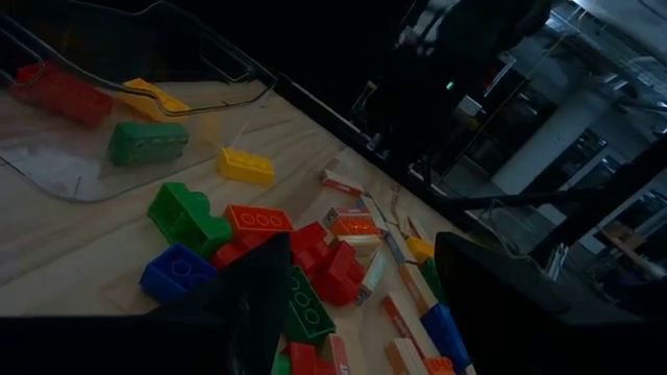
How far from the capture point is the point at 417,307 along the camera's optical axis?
0.407 meters

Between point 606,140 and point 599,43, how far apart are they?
108.3 cm

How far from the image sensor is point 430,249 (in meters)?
0.511

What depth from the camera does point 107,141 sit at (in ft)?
1.018

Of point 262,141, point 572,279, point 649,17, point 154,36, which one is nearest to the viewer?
point 154,36

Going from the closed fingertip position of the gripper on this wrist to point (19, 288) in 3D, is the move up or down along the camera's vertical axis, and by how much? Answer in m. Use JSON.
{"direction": "down", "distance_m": 0.037}

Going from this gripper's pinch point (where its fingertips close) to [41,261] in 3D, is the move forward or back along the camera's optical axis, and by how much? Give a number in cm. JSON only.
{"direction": "forward", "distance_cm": 10.1}

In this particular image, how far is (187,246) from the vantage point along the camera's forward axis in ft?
0.901

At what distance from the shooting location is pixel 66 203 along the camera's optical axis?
25.3cm

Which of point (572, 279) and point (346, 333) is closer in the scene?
point (346, 333)

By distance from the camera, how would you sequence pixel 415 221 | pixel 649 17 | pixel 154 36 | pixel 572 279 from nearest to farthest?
pixel 154 36
pixel 415 221
pixel 572 279
pixel 649 17

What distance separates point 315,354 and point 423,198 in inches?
24.01

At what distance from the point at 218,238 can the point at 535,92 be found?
466.6cm

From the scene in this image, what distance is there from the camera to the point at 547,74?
3.954 metres

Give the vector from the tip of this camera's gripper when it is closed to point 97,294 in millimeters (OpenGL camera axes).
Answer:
(-164, -48, -106)

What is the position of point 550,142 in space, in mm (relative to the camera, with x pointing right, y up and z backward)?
(2583, 584, -4024)

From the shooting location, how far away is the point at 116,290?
0.224 meters

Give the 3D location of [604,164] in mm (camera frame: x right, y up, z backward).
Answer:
(3061, 304, -3798)

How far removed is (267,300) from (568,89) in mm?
4840

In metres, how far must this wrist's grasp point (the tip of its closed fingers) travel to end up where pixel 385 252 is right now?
0.375

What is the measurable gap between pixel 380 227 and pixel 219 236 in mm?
282

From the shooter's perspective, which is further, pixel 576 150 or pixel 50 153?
pixel 576 150

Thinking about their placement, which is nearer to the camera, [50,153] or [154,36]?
[50,153]

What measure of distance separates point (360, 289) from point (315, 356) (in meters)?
0.113

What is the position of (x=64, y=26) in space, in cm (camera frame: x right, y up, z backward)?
(-26.6, 16.1, -32.7)

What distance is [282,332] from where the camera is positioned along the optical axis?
0.876 ft

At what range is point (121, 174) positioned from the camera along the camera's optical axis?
306 millimetres
